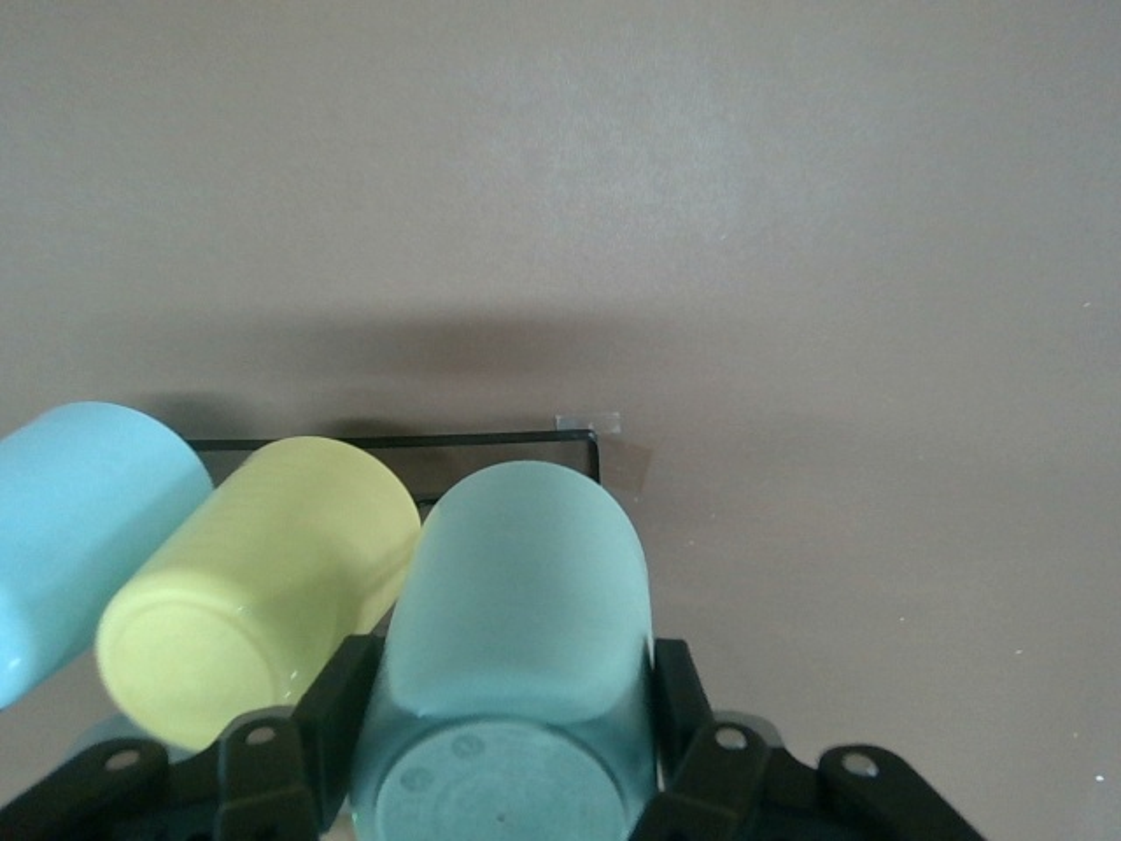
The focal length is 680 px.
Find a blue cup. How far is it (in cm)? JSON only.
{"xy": [508, 731], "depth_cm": 11.3}
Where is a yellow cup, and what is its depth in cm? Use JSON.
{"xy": [289, 561], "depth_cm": 18.7}
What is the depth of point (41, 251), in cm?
30.4
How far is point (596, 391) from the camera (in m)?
0.322
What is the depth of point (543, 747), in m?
0.114
